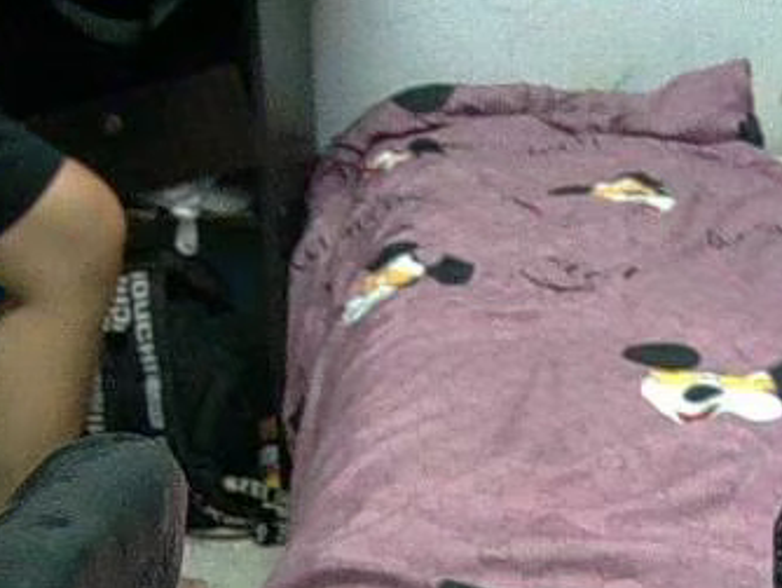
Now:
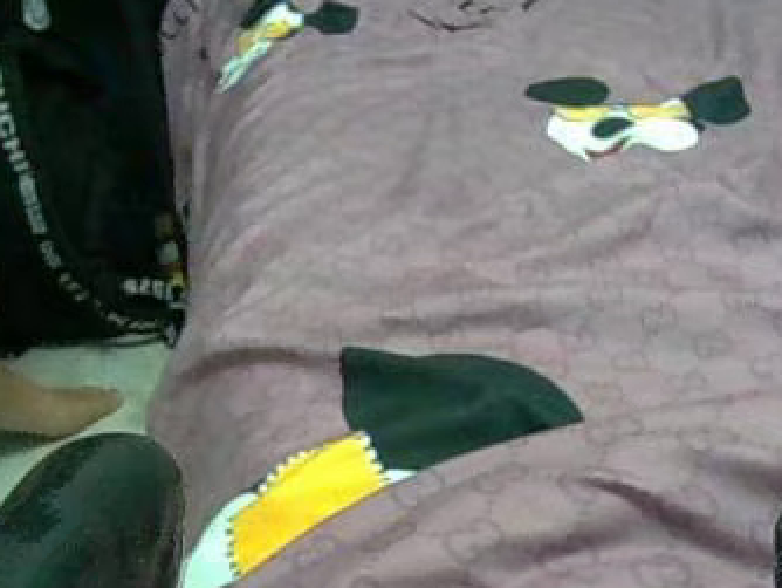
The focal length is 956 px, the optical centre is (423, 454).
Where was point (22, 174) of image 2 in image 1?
[150, 375]
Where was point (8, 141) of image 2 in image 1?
[143, 345]
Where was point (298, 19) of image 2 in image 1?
[420, 270]
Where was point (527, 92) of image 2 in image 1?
[625, 354]
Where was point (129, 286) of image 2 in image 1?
[230, 484]
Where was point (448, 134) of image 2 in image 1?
[549, 386]
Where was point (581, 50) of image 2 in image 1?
[676, 319]
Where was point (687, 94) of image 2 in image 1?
[773, 369]
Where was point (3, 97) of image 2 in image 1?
[146, 307]
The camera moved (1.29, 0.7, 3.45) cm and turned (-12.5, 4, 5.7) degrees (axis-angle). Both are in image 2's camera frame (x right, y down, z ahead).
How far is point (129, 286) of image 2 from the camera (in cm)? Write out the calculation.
Match in image 1: (230, 484)
Lens distortion: small
With the camera's turn undone = (230, 484) rotated by (12.5, -4, -5.7) degrees = (149, 296)
Shift in x = 149 - 129 = 20 px
Pixels from centre = 149 - 423 = -274 px
Depth = (focal length * move right - pixels from centre * move ahead) / shift = (956 * 1.29 - (-274) * 3.45) / 20 = (1233.24 - (-945.3)) / 20 = 2178.54 / 20 = 108.9 cm
